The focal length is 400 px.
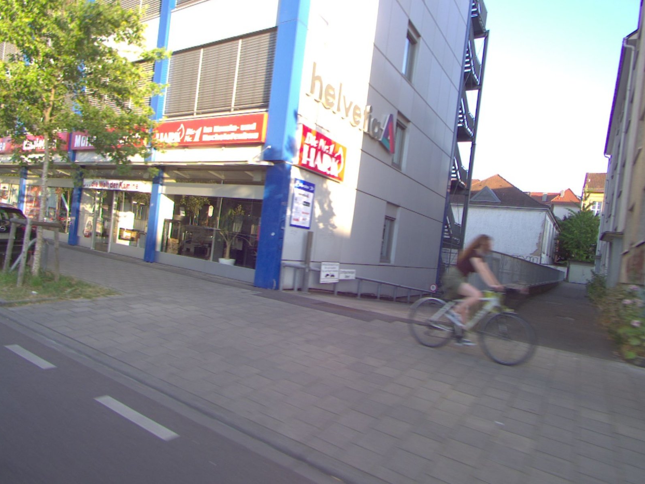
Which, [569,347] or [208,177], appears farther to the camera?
[208,177]

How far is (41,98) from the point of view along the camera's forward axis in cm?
749

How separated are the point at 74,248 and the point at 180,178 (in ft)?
15.8

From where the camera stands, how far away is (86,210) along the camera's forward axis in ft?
52.8

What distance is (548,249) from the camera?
55.8 m

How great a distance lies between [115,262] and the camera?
40.6 feet

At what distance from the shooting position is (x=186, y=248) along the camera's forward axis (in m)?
22.2

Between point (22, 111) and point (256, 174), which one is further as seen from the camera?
point (256, 174)

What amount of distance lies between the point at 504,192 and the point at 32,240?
54.8 meters

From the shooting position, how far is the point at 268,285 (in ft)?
32.4

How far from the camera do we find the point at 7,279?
749 centimetres

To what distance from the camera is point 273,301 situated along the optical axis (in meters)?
8.43

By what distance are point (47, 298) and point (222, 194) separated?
17.6 ft

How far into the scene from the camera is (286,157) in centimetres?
980

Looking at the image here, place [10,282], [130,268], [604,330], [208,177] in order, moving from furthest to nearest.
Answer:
[208,177]
[130,268]
[604,330]
[10,282]

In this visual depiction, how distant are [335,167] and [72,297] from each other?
23.3 feet

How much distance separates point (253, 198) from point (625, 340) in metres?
8.53

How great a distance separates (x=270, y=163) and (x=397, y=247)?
7.76 metres

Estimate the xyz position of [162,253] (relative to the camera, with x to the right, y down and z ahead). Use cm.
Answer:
(-510, 35, 1283)

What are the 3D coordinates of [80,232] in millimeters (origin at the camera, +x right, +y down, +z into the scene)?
(-9580, -339, 15982)

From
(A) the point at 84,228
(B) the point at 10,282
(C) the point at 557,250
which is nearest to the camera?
(B) the point at 10,282

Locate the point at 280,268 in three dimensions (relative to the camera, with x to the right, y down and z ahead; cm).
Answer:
(-106, 64, 1002)

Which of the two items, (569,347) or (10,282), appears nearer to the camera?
(569,347)
